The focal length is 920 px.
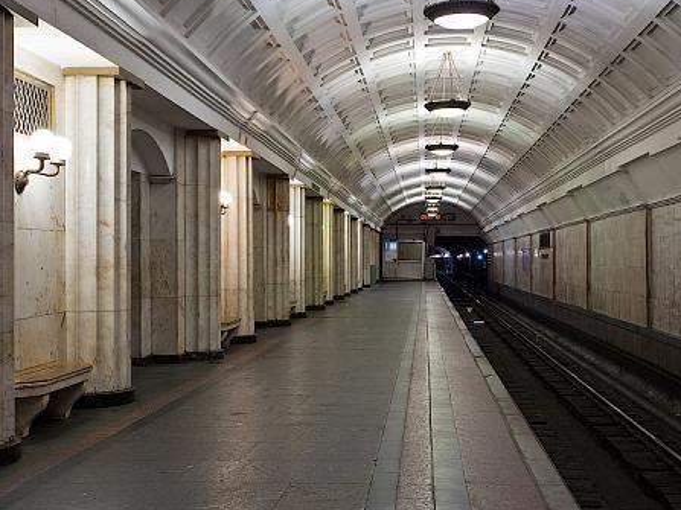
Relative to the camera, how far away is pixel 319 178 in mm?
22953

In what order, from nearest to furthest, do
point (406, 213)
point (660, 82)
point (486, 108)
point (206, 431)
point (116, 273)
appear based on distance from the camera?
point (206, 431) → point (116, 273) → point (660, 82) → point (486, 108) → point (406, 213)

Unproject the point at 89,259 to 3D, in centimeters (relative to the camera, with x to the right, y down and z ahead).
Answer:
(-230, 4, 831)

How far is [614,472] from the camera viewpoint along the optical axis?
9.94 meters

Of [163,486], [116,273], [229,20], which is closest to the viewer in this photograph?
[163,486]

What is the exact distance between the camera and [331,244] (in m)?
28.2

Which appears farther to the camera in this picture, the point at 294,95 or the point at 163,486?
the point at 294,95

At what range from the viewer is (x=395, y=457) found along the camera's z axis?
20.2 feet

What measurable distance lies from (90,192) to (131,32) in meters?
1.49

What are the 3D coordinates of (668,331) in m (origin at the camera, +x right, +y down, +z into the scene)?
(5.22, 1.22, 14.81)

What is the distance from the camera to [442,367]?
11374 millimetres

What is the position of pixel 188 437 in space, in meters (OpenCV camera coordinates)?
(-1.16, 1.39, 6.91)

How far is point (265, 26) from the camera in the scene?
11560 millimetres

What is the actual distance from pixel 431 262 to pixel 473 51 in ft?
125

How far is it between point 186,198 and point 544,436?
5.58m

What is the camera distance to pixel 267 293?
60.3ft

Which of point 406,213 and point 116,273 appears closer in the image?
point 116,273

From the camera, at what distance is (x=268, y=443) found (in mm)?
6623

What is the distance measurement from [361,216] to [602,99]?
74.4 ft

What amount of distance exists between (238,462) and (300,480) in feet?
2.22

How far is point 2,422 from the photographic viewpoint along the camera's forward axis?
238 inches

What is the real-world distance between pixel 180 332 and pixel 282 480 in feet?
22.0

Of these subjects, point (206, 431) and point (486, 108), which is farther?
point (486, 108)
